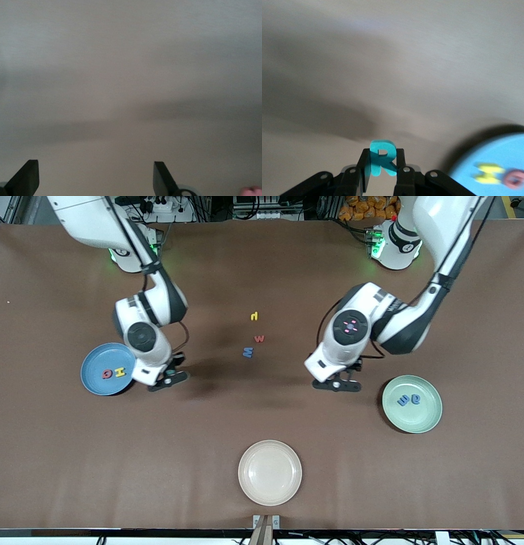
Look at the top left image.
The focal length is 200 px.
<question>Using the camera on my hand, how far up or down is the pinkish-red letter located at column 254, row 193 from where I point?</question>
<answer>10.6 cm down</answer>
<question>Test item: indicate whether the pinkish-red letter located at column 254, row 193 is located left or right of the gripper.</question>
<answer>right</answer>
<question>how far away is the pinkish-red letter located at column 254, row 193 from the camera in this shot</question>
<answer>roughly 31.3 cm</answer>
